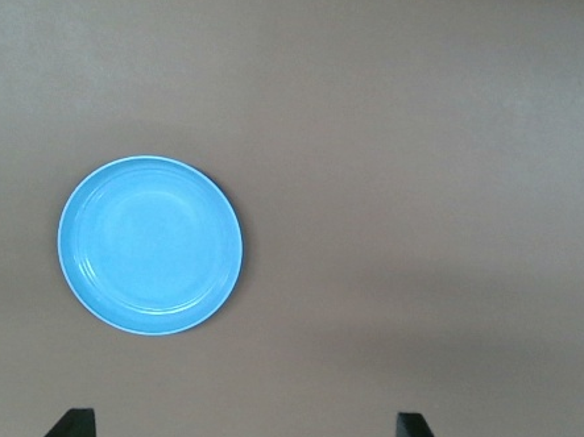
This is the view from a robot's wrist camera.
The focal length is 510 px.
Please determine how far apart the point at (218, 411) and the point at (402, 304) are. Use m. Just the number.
0.251

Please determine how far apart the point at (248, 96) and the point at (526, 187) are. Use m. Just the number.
0.324

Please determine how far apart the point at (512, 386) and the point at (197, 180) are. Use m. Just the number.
0.437

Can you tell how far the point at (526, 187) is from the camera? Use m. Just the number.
0.573

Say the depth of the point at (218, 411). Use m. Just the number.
0.594

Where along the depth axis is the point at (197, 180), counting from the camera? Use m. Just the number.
0.545

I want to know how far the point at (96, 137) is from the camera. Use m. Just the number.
0.551

